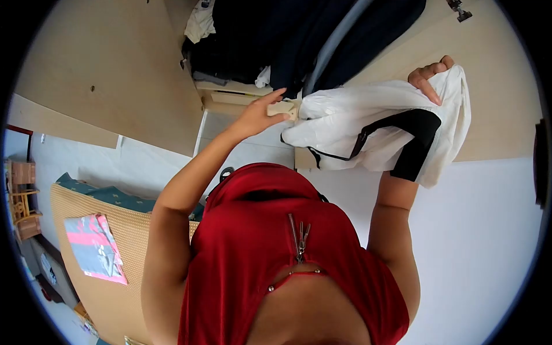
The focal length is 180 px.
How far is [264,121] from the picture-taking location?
1.165ft

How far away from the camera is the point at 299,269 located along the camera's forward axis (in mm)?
202

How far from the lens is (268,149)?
144.8 centimetres

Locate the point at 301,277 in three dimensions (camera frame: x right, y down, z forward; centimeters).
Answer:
(3.2, 13.0, 19.1)

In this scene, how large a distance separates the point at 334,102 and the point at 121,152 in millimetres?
1776

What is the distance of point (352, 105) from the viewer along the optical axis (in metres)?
0.275

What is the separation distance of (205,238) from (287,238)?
128 millimetres

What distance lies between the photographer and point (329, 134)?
37.9cm

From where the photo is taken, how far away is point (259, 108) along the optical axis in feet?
1.171

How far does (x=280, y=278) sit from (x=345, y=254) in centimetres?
10.2

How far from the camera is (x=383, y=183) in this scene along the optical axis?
1.139 ft

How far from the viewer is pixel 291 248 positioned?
23.2cm

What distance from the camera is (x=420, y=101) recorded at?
16.6cm

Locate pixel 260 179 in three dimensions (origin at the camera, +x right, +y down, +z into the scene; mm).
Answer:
(-32, 14, 381)

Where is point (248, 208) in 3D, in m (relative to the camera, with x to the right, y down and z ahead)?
(-0.048, 0.062, 0.303)
